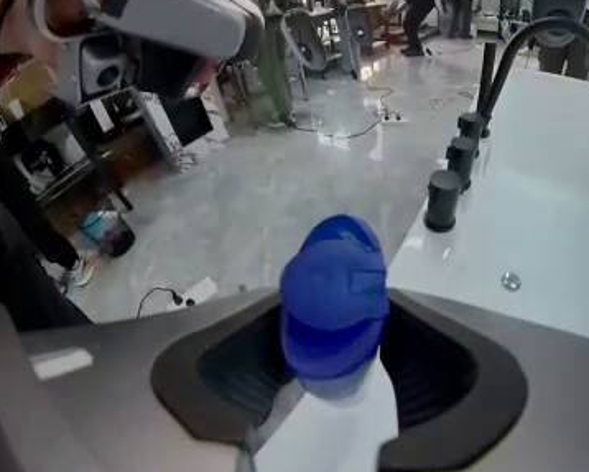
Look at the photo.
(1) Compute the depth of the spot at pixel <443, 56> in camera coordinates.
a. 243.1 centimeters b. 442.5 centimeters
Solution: a.
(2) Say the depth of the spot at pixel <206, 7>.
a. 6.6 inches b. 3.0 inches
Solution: b.
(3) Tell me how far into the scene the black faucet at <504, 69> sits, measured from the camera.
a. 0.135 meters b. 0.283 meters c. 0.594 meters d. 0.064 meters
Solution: b.
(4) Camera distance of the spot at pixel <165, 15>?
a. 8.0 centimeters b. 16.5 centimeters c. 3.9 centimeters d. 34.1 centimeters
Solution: a.
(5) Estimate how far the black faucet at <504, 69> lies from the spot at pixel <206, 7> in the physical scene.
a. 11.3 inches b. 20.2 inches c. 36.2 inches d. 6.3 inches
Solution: b.
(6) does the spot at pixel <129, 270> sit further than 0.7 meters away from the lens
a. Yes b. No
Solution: a.
